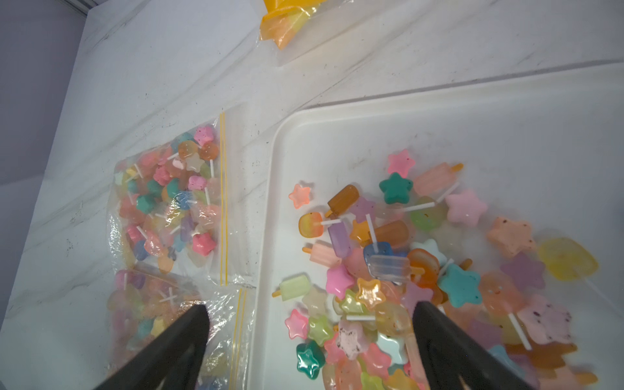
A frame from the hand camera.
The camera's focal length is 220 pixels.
What's the fingertip-to-target distance if the target is the white tray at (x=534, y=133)?
1: 8 cm
2: 18 cm
2
How much does the wrist need to advance for the fingertips to be even with the ziploc bag at (x=150, y=298)?
1: 37 cm
2: 11 cm
3: 20 cm
4: 6 cm
2
Give the horizontal offset in the image from the fingertips to the ziploc bag at (x=150, y=298).
1: 18 cm right
2: 18 cm left
2
